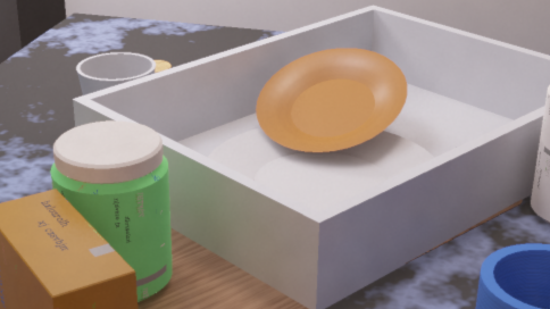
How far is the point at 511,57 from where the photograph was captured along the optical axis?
100.4 centimetres

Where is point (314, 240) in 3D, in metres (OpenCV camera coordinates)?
(0.027, 0.059, 0.692)

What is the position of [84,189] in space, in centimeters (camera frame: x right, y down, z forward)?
(-13.0, 2.4, 67.3)

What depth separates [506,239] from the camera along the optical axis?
2.675 feet

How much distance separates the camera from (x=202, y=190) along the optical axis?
77.2 cm

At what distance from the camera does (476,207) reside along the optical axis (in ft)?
2.71

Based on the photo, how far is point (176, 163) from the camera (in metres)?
0.79

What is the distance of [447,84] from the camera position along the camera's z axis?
1072 mm

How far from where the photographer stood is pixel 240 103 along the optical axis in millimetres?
1014

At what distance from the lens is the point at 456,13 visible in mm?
1212

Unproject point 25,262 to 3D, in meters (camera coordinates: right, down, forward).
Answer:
(-0.150, 0.065, 0.593)

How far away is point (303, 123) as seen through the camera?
0.96 m
